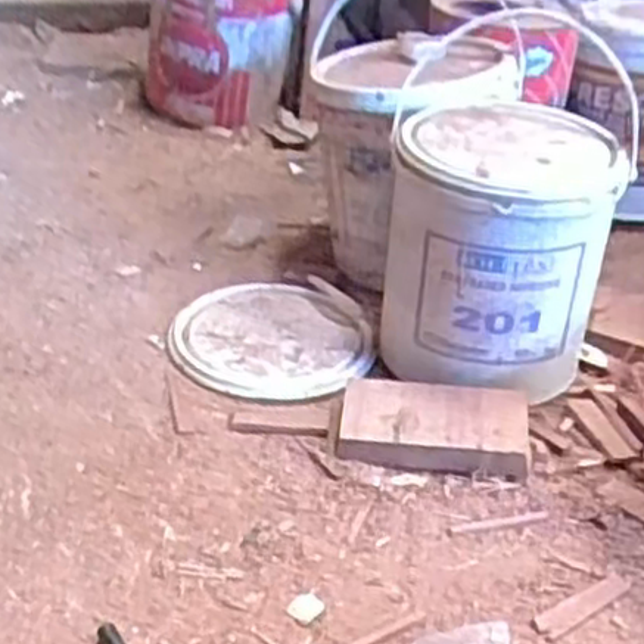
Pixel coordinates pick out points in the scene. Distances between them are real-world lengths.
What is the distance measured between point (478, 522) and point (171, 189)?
0.65 m

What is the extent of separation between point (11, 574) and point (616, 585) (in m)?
0.41

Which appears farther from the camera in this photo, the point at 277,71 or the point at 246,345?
the point at 277,71

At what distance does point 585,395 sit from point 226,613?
0.40 meters

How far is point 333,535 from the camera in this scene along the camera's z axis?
0.74 meters

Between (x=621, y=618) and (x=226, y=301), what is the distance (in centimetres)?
47.3

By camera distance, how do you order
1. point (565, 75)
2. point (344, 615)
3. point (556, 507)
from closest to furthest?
point (344, 615) → point (556, 507) → point (565, 75)

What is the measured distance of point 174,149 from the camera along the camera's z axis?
134.1cm

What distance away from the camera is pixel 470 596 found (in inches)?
27.30

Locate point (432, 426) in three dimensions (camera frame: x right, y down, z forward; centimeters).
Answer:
(8.5, 8.1, 80.6)

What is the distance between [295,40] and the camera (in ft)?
4.51

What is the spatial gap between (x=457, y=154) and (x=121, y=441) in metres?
0.34

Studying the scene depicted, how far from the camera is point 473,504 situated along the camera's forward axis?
772 mm

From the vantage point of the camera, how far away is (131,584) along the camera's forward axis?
2.236 feet

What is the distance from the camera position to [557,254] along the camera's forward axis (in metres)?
0.80

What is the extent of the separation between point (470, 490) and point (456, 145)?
0.27 meters

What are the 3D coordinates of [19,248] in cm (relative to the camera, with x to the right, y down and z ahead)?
(-31.3, -7.6, 108.7)

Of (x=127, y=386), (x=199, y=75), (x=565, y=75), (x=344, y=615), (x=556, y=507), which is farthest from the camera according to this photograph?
(x=199, y=75)

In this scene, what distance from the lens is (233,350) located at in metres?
0.92

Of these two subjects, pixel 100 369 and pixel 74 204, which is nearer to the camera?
pixel 100 369

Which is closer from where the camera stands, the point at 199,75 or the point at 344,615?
the point at 344,615

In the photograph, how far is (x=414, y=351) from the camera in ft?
2.88

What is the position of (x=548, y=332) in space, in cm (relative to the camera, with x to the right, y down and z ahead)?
(18.1, 0.9, 83.8)
